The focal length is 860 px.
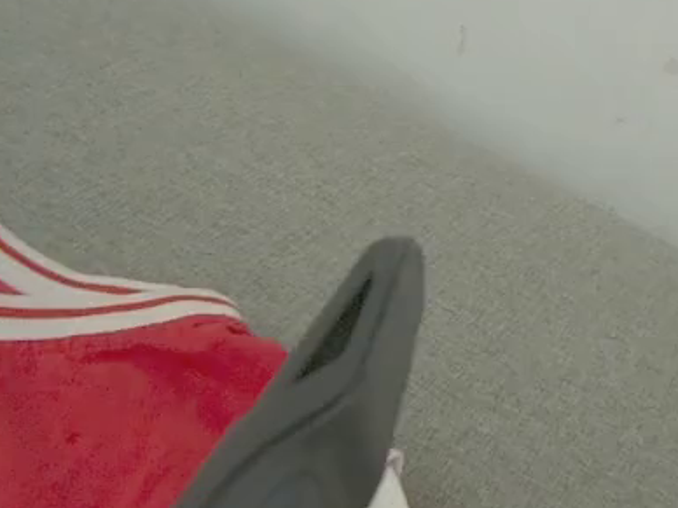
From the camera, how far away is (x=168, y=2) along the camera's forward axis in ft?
1.585

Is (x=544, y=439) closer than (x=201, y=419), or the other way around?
(x=201, y=419)

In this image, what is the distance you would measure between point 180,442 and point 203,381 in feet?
0.072

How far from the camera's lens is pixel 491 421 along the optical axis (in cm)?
30.1

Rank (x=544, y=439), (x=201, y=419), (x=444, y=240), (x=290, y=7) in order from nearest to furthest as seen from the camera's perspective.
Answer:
(x=201, y=419)
(x=544, y=439)
(x=444, y=240)
(x=290, y=7)

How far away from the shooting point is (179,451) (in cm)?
24.7

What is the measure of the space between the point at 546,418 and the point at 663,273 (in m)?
0.116

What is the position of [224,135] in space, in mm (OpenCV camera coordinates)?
(-48, -52, 401)

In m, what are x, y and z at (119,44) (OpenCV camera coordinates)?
(-0.101, -0.100, 0.443)

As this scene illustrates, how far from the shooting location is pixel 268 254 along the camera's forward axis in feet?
1.145

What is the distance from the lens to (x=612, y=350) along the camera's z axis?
1.096ft

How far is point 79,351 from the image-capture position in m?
0.272

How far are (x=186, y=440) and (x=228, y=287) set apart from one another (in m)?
0.092

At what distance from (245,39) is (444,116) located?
0.476 ft

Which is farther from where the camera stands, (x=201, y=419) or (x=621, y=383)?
(x=621, y=383)

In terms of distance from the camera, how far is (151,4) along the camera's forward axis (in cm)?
47.9

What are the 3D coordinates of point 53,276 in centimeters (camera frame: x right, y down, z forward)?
(-8.9, 0.6, 32.1)

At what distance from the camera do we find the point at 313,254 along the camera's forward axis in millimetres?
353

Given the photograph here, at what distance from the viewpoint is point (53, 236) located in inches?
13.45

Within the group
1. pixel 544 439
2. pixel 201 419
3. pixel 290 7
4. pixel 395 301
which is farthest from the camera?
pixel 290 7

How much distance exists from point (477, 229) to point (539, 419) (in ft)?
0.332

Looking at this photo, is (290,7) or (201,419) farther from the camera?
(290,7)

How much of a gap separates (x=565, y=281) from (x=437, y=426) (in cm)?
9.8
